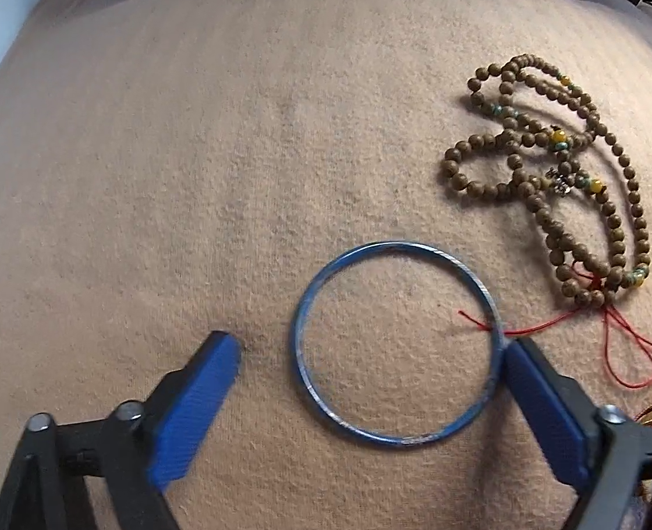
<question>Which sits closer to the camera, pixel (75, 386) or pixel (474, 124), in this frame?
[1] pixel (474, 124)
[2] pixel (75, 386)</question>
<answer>2</answer>
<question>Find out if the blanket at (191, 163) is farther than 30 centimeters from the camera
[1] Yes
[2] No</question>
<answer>2</answer>
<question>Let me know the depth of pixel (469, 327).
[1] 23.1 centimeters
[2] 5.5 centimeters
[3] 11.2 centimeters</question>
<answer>3</answer>
